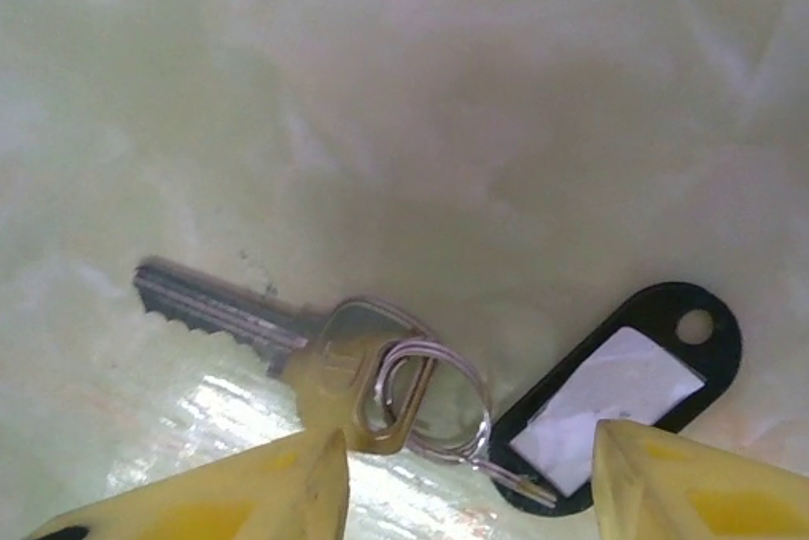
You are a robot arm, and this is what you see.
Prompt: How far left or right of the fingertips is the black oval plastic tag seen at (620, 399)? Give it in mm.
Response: 25 right

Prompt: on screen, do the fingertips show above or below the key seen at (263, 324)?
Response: below

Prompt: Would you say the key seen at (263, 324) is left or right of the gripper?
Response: left

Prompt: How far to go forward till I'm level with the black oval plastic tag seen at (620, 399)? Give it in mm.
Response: 9

